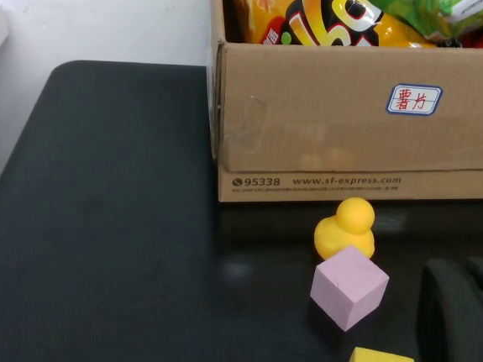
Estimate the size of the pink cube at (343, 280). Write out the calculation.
Physical size: about 5.0 cm
Endpoints: (324, 261), (373, 310)
Size in the image = sqrt((373 - 324)^2 + (310 - 261)^2) = 69 px
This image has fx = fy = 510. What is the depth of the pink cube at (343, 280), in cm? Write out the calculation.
Distance = focal length * physical size / size in the image = 510 * 5.0 / 69 = 37.0 cm
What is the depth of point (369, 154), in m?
0.42
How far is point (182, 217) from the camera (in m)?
0.43
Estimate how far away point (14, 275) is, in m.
0.37
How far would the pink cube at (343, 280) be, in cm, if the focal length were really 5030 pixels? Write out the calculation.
Distance = focal length * physical size / size in the image = 5030 * 5.0 / 69 = 364.5 cm
